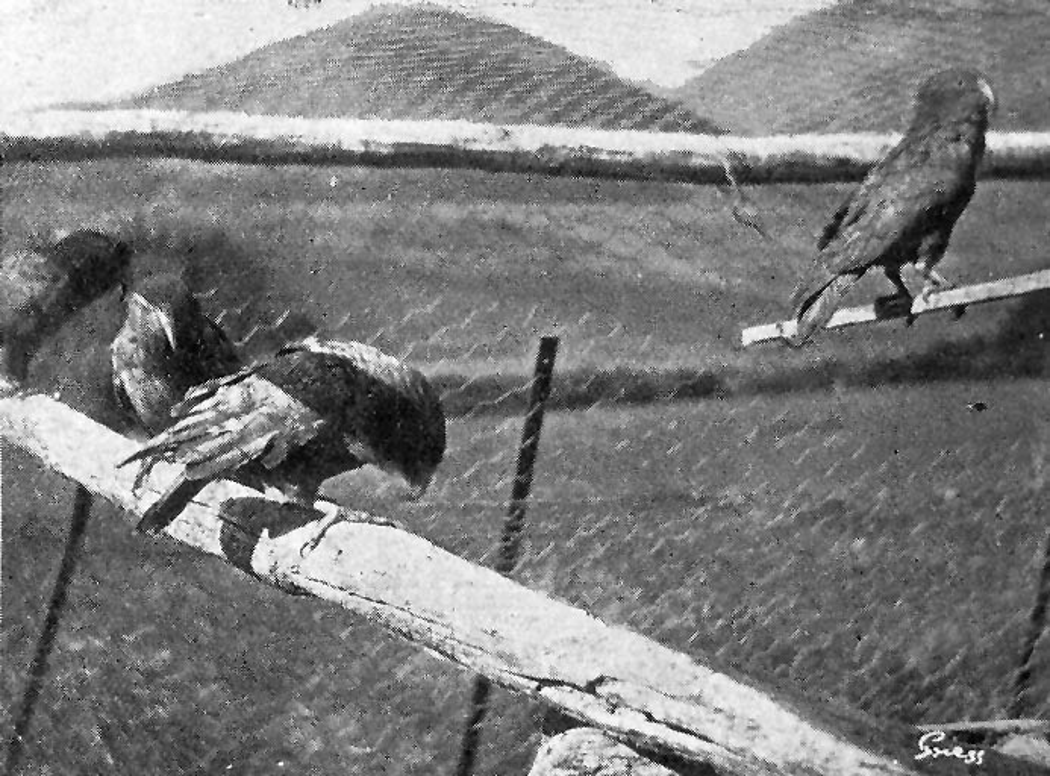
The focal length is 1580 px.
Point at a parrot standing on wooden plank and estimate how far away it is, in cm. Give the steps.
Position in the image: (299, 428)
Edge pixels: (120, 464), (438, 400)
Size in the image = sqrt((438 - 120)^2 + (464 - 400)^2) = 324 px
Physical size ≈ 38.0 cm
Distance from the camera = focal length * physical size / size in the image = 1580 * 38.0 / 324 = 185.3 cm
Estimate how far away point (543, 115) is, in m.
1.957
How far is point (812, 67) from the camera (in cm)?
194.9
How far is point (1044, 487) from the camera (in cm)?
196.6
